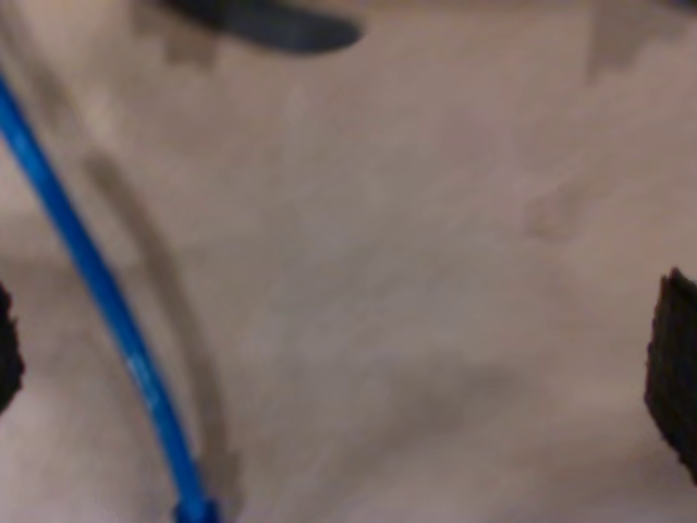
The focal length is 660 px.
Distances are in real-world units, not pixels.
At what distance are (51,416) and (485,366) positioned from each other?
0.494 ft

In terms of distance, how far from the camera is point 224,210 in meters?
0.204

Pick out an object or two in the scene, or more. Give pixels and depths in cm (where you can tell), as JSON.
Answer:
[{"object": "blue cable", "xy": [98, 282]}, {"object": "brown paper", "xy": [437, 274], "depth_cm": 21.4}]

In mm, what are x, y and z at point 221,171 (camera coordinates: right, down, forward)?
(-40, -26, 199)

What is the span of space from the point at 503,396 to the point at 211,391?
101 millimetres

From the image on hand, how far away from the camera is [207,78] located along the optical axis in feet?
0.618

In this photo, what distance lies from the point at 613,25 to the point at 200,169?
0.125m

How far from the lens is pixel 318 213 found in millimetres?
205

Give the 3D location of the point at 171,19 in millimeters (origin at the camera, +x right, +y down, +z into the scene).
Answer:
(-50, -65, 182)

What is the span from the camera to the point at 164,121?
193mm

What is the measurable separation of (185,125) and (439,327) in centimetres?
10.3

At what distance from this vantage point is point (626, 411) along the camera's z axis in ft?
0.772

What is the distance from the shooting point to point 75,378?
8.88 inches

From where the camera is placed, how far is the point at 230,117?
0.193m

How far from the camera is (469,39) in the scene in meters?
0.186
